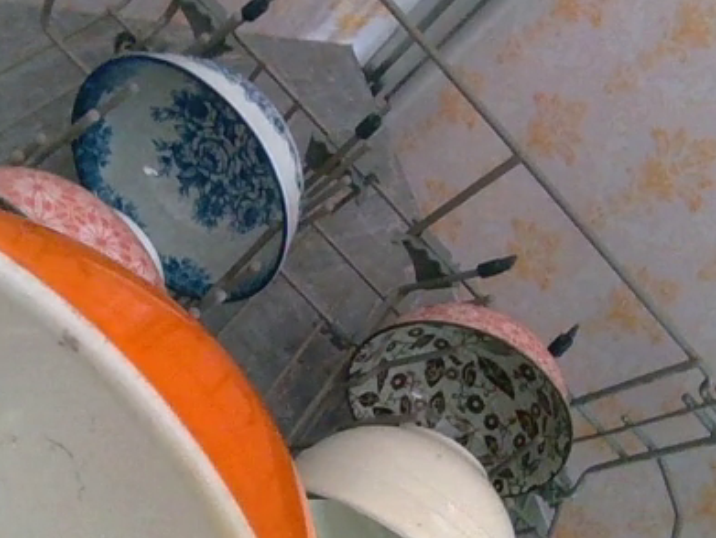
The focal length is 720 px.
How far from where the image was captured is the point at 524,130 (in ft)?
1.836

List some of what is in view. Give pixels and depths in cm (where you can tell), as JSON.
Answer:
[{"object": "dark floral bowl", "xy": [462, 405], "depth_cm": 34.7}, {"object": "orange bowl", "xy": [200, 379], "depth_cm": 7.3}, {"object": "pink bowl", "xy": [75, 213], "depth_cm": 26.1}, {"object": "cream bowl", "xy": [434, 496], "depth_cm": 26.9}, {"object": "blue bowl", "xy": [200, 158]}]

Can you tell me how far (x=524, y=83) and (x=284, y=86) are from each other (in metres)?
0.184

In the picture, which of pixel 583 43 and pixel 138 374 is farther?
pixel 583 43

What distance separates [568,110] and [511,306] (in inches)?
6.10

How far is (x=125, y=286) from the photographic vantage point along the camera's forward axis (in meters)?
0.078

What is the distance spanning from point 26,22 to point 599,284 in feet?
1.362

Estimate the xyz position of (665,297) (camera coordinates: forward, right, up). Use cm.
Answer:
(49.1, 20.5, -2.0)

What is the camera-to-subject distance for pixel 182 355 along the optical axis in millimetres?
73

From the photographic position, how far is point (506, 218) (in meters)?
0.579

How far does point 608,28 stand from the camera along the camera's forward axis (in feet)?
1.652

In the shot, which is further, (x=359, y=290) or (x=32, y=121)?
(x=359, y=290)

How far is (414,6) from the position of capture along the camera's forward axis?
1.923ft

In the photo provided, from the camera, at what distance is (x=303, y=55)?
22.07 inches

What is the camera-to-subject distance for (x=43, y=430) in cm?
11.7

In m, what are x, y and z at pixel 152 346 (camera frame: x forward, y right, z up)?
(0.069, -0.020, -0.008)

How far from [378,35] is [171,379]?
57.7 cm

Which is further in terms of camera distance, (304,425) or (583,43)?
(583,43)
